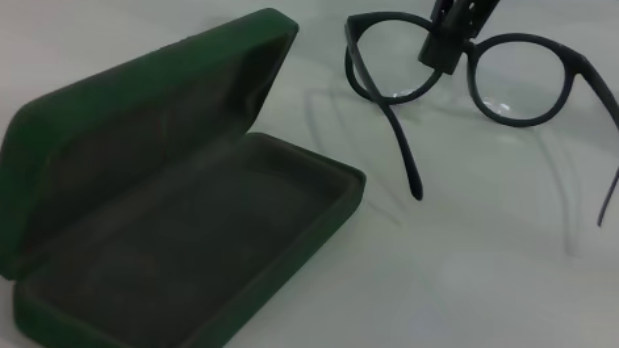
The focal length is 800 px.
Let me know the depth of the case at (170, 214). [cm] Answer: 32 centimetres.
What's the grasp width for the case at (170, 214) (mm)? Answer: 99 millimetres.
